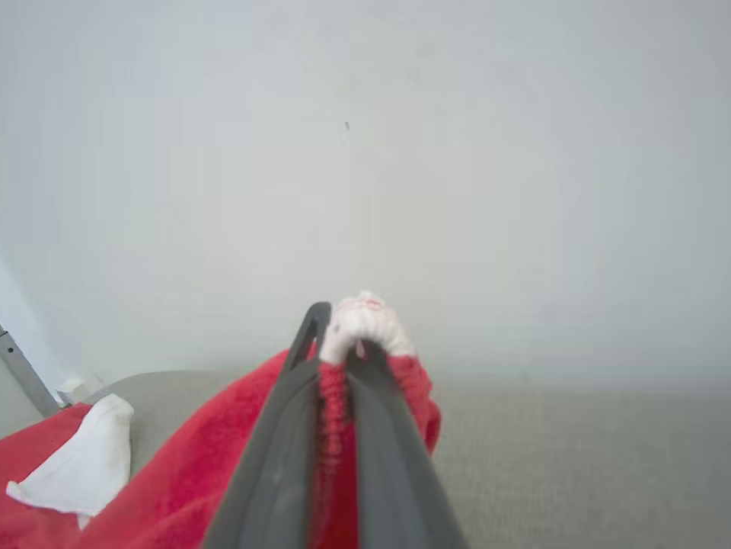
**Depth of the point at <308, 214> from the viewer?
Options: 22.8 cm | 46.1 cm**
46.1 cm

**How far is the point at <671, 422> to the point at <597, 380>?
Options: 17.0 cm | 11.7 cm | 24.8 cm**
17.0 cm

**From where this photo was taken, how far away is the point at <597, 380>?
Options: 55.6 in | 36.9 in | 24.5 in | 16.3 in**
16.3 in

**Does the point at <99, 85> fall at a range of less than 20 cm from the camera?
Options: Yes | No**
No

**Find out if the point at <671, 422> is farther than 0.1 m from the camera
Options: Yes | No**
Yes

